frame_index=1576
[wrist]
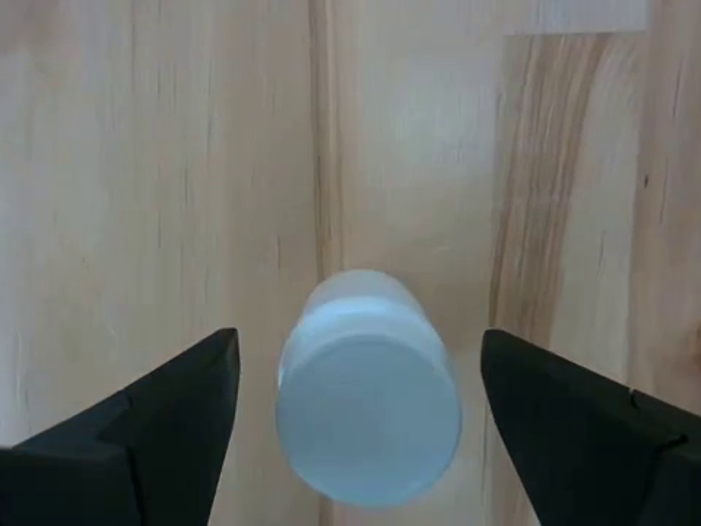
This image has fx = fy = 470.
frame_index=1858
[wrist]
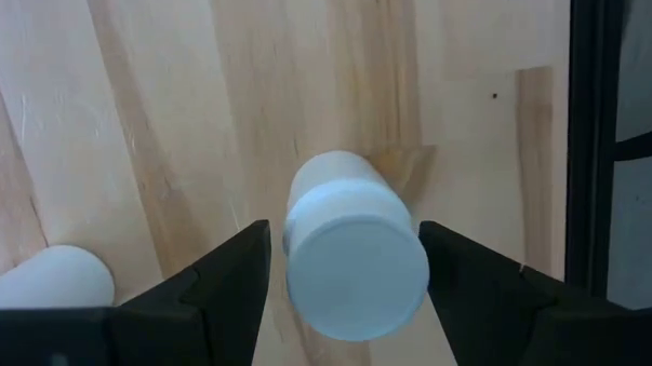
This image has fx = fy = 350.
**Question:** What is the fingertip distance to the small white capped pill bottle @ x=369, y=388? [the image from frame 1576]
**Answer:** 2.0 cm.

